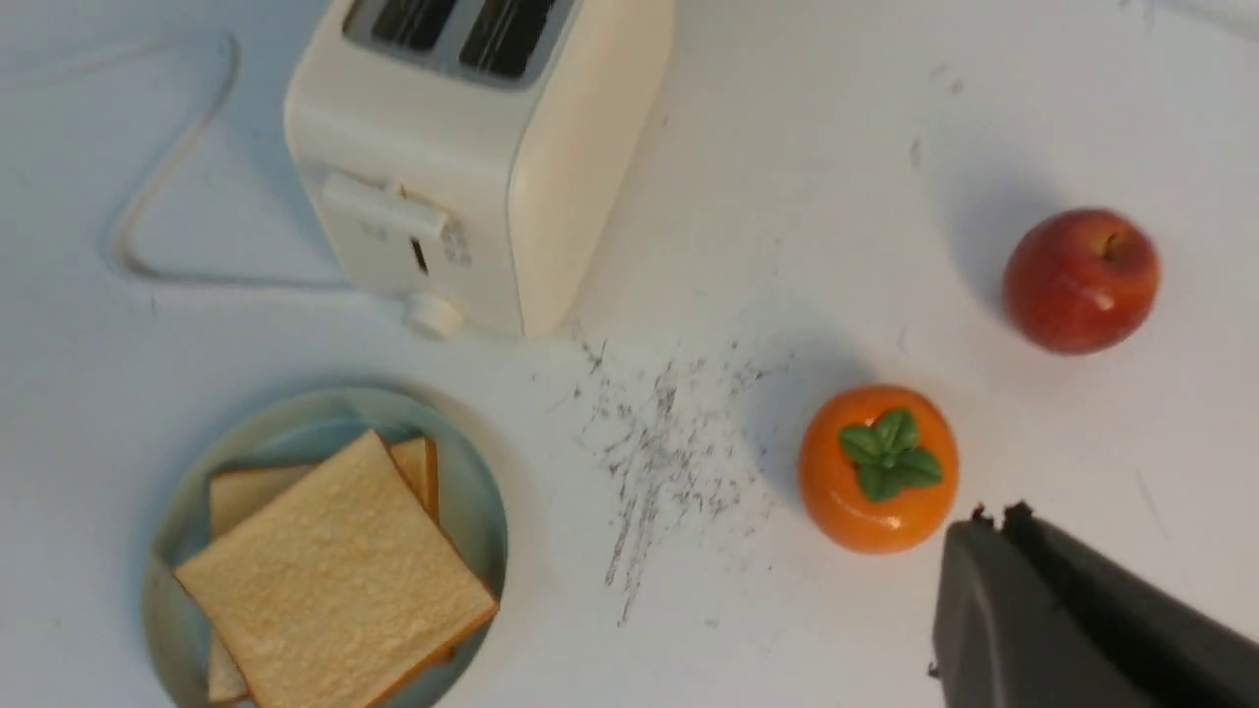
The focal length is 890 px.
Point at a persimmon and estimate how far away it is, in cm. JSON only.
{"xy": [880, 445], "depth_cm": 45.8}
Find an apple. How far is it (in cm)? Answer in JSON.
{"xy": [1082, 268], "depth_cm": 47.9}
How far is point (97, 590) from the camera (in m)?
0.492
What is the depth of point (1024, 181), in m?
0.588
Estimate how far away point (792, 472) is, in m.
0.513
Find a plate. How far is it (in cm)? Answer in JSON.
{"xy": [303, 429], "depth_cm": 52.2}
